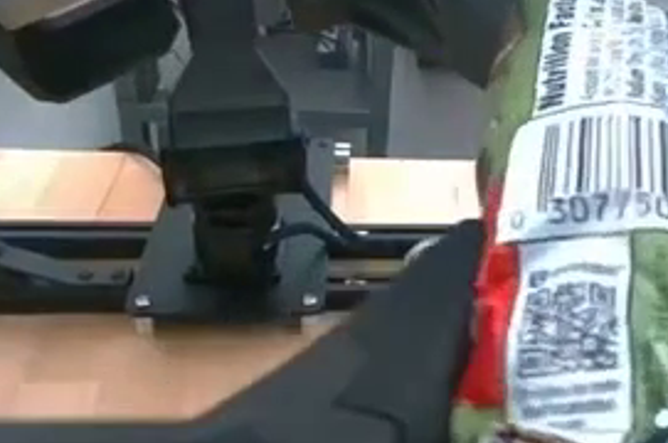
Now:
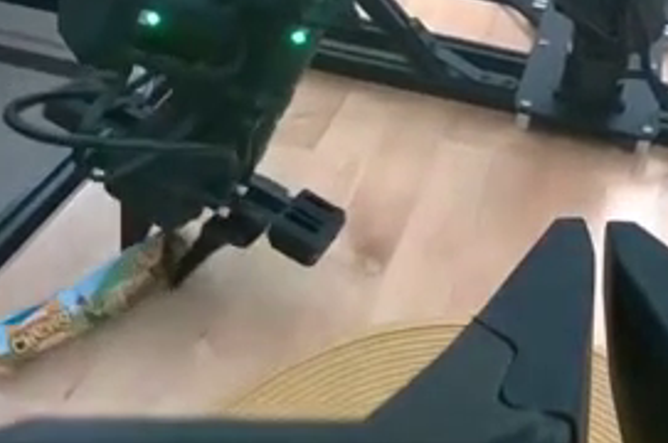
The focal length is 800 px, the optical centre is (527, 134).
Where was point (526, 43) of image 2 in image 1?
[153, 205]
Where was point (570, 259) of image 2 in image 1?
on the gripper
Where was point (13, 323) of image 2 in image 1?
out of view
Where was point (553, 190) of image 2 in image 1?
hidden
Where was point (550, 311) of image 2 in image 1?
on the gripper
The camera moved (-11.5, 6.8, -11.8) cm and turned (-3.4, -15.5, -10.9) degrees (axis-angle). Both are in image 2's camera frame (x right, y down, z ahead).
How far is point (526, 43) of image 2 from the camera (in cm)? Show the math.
Same point in image 1: (153, 205)
Lens distortion: small
Corrected for the turn = (153, 205) rotated by (3.4, 15.5, 10.9) degrees = (390, 107)
Parallax in x = 390 - 526 = -136 px
Pixels from centre = 390 - 527 = -137 px
Depth = (focal length * move right - pixels from centre * move ahead) / parallax = (800 * (-11.5) - (-137) * (-11.8)) / (-136) = (-9200 - 1616.6) / (-136) = -10816.6 / (-136) = 79.5 cm
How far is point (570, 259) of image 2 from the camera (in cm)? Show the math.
Same point in image 1: it moves with the camera, so can't triangulate
Depth by eye ≈ 9.1 cm
